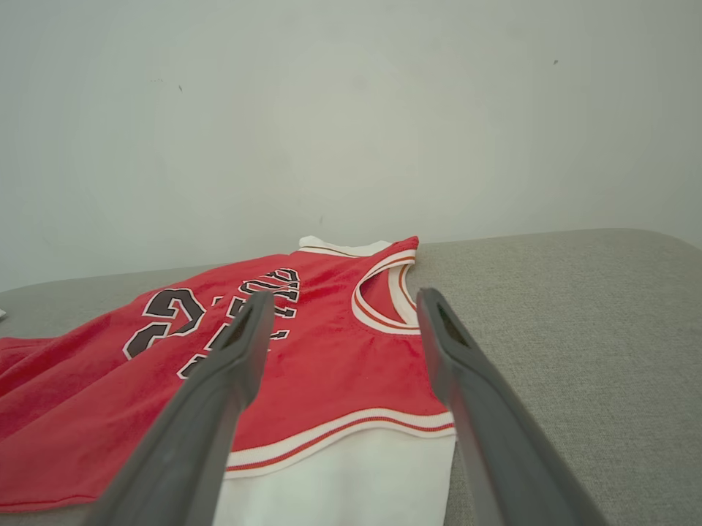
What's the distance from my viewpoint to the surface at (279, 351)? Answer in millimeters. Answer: The depth is 289 mm.
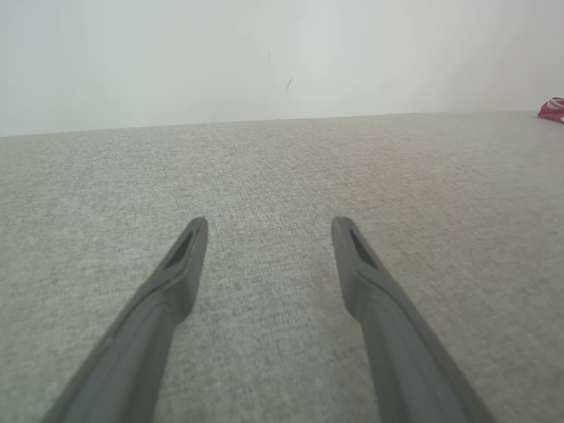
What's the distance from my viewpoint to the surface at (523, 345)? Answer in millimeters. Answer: The depth is 98 mm.
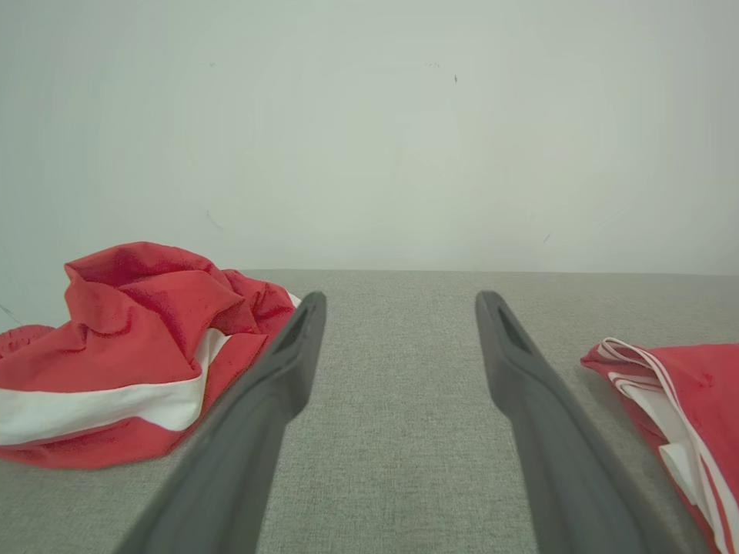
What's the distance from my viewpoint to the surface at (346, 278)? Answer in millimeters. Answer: The depth is 477 mm.
